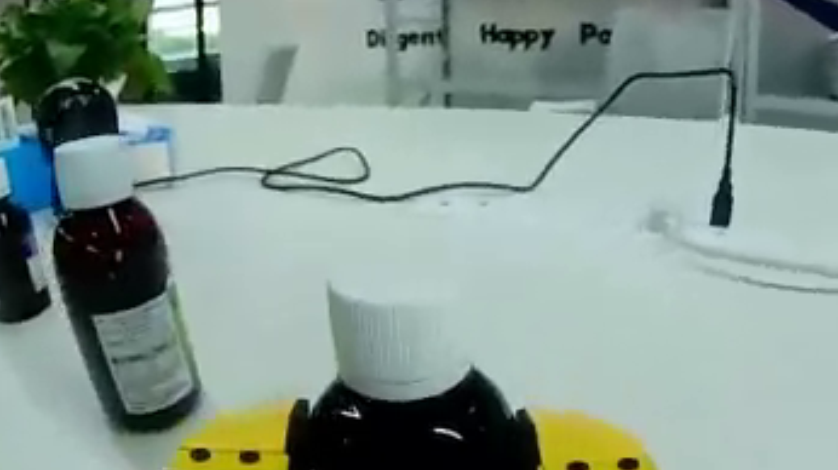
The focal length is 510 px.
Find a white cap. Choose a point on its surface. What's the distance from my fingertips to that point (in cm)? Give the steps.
Where the fingertips would meet: pixel (474, 372), depth ≈ 12.8 cm
White cap: pixel (395, 347), depth ≈ 8.3 cm
Ahead = object depth − fingertip depth = 8.3 − 12.8 = -4.5 cm
Right of the fingertips ≈ -1.7 cm
Down from the fingertips ≈ -2.4 cm
Straight-line distance = √(ahead² + right² + down²) = √((-4.5)² + (-1.7)² + (-2.4)²) = 5.4 cm
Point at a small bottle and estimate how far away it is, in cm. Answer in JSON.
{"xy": [3, 238], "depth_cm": 22.7}
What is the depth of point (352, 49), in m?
2.936
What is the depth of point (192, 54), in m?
4.014
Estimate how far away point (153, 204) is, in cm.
48.1
